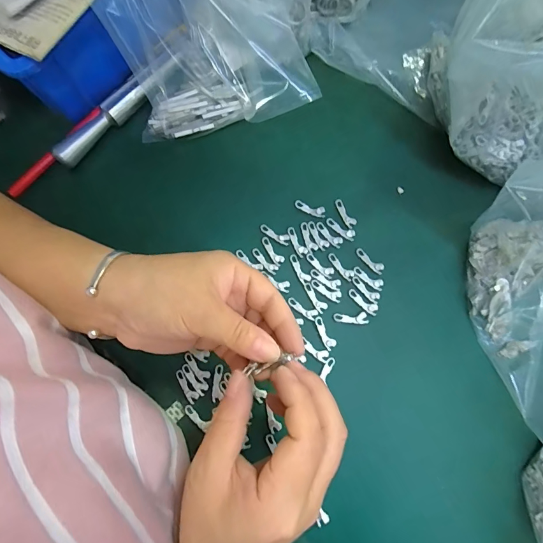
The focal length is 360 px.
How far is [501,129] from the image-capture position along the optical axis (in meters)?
0.281

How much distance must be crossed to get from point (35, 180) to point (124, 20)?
0.159 meters

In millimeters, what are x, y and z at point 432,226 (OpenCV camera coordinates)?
(143, -40, 321)

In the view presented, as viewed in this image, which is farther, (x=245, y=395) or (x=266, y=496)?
(x=245, y=395)

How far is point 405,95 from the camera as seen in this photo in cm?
35.0

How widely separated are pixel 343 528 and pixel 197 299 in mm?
214

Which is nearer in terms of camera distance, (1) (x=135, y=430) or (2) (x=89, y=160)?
(1) (x=135, y=430)

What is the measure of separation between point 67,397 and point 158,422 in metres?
0.068

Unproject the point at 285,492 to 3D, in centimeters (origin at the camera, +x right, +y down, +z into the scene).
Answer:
(0.7, 10.7, 17.5)

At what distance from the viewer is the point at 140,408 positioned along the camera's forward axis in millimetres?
237

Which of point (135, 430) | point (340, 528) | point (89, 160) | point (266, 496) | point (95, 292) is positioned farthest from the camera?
point (89, 160)

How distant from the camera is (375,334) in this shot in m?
0.301

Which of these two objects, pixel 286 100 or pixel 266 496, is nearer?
pixel 266 496

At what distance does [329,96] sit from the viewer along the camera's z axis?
35.0cm

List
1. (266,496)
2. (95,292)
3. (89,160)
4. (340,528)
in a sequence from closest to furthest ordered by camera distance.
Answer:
1. (266,496)
2. (95,292)
3. (340,528)
4. (89,160)

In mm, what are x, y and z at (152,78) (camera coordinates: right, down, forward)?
(-111, -179, 334)

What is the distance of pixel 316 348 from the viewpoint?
300mm

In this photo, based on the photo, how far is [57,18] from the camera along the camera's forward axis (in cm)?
25.5

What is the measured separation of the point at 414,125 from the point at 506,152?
9.0cm

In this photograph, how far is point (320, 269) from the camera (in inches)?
12.32

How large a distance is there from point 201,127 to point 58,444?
0.894ft

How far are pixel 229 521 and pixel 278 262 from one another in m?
0.191

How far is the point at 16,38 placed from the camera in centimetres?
25.2
